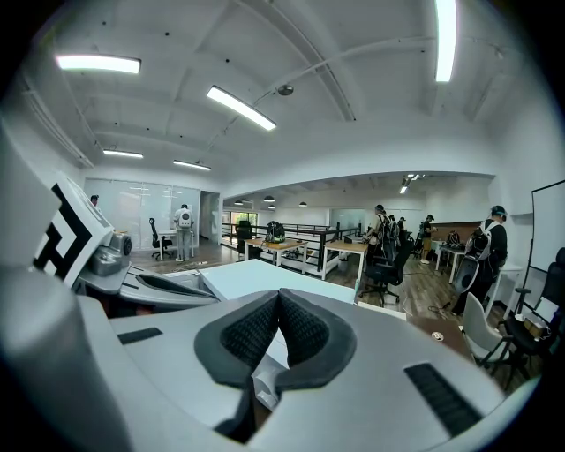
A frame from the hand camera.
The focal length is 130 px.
1. Looking at this photo, what's the depth of point (249, 131) in meters? Use a full sentence.
The camera sees point (249, 131) at a depth of 3.01 m.
2. Looking at this photo, what's the depth of point (290, 161) in meters? Use a full sentence.
The camera sees point (290, 161) at a depth of 3.17 m.
3. Looking at this photo, what's the depth of point (332, 267) in meters? Use a full sentence.
The camera sees point (332, 267) at a depth of 2.93 m.
4. Looking at this photo, what's the depth of point (229, 168) in meters? Use a full sentence.
The camera sees point (229, 168) at a depth of 4.92 m.
5. Looking at this photo, what's the depth of point (164, 259) in meters? Use a full sentence.
The camera sees point (164, 259) at a depth of 2.91 m.
6. Looking at this photo, what's the depth of point (250, 187) in meters? Use a full sentence.
The camera sees point (250, 187) at a depth of 4.13 m.
7. Tell me the distance from the camera to point (160, 227). Answer in meters. Use a full sentence.
The depth at point (160, 227) is 3.51 m.
